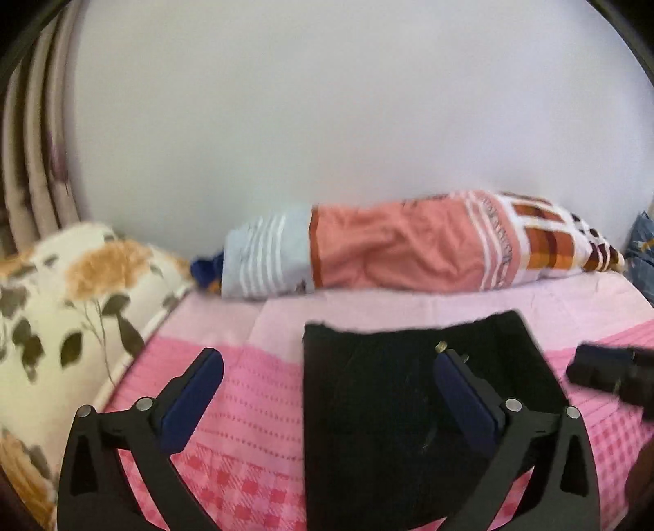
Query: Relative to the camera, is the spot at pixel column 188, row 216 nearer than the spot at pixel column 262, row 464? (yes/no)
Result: no
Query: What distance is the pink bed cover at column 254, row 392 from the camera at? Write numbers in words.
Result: twenty-five centimetres
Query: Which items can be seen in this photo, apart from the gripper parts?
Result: A bed with a patterned sheet, a pillow, a dark piece of fabric, a rolled bundle of cloth, a curtain and some blue fabric at the right edge are visible.
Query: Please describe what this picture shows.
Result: The picture shows a bed against a pale wall, with a dark cloth laid flat on its pink and white sheet, a rolled multicoloured cloth behind it, a floral pillow to the left, and black gripper jaws in the foreground.
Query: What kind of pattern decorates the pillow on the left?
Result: A floral pattern with leaves
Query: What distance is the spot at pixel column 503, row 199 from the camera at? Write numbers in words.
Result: thirty-eight centimetres
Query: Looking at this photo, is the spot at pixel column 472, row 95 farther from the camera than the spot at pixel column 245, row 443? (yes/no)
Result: yes
